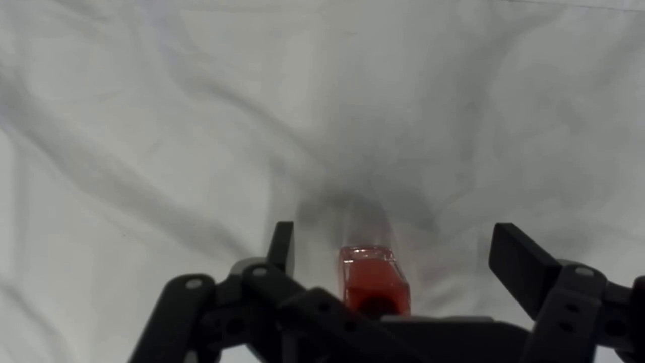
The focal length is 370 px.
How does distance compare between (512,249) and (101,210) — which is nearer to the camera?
(512,249)

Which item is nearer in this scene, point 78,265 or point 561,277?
point 561,277

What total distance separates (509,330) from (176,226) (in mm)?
156

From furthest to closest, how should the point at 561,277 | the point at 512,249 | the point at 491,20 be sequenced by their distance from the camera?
the point at 491,20, the point at 512,249, the point at 561,277

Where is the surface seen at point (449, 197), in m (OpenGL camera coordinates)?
(0.063, -0.007, -0.186)

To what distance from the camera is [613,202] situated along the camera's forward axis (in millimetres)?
187

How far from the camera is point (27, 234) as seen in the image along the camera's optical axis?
0.190 meters

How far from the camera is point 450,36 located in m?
0.172

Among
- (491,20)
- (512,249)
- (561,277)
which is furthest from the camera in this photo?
(491,20)

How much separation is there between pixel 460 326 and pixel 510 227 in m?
0.072

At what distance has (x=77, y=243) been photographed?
0.191 metres

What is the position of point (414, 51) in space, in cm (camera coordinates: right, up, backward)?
(4.2, 6.2, -17.3)

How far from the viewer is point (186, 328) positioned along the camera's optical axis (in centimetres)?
9.0

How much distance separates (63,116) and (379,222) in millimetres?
163

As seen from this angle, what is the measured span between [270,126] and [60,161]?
106 millimetres

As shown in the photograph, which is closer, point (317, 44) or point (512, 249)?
point (512, 249)

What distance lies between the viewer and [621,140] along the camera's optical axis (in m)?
0.181

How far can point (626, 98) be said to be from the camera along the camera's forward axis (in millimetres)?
178

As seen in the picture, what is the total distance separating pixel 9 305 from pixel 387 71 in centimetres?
23.1

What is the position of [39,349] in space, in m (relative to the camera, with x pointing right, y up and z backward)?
(-0.156, -0.090, -0.202)

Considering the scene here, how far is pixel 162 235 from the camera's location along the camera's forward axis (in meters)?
0.190

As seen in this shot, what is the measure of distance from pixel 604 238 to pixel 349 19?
170 millimetres

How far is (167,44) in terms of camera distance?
17.3 cm
